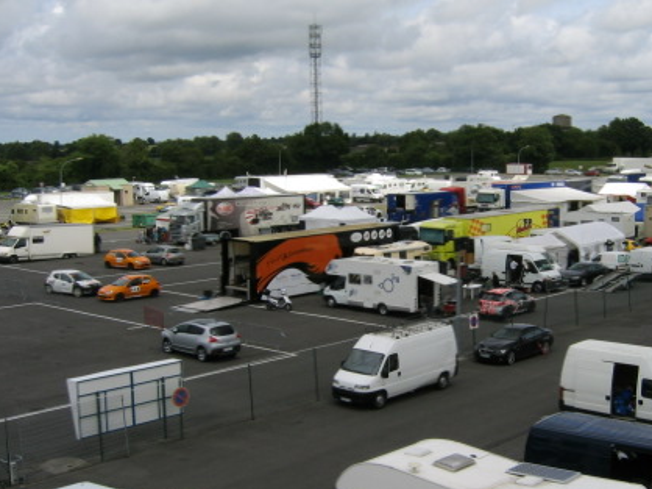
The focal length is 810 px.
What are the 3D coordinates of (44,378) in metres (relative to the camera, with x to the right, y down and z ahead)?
(-8.59, 4.12, 25.61)

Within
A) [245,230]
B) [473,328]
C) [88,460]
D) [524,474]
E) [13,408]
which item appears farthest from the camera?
[245,230]

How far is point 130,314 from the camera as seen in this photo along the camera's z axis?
118 ft

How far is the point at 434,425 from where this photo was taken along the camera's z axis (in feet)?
64.3

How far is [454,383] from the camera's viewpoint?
23.7m

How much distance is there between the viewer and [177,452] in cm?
1869

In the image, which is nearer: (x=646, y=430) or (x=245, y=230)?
(x=646, y=430)

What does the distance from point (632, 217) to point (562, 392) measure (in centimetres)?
3843

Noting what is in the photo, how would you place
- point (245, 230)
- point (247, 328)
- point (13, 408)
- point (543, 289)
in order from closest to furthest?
point (13, 408) → point (247, 328) → point (543, 289) → point (245, 230)

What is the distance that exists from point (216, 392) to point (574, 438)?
12.5m

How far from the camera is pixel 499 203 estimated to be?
6596cm

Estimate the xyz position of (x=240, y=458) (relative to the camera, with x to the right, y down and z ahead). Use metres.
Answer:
(-1.84, 4.67, 17.88)

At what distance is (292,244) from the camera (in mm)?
37748

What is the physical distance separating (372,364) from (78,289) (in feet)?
76.8

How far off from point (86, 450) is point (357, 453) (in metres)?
6.22

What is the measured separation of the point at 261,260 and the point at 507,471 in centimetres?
2678

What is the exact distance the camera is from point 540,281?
3859 cm

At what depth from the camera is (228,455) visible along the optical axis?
18.2 metres

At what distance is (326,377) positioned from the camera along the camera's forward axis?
24.2 m

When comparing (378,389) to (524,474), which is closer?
(524,474)

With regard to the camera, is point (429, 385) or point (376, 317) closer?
point (429, 385)

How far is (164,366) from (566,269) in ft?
88.8

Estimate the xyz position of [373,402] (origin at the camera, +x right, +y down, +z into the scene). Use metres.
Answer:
(1.25, 4.14, 21.27)
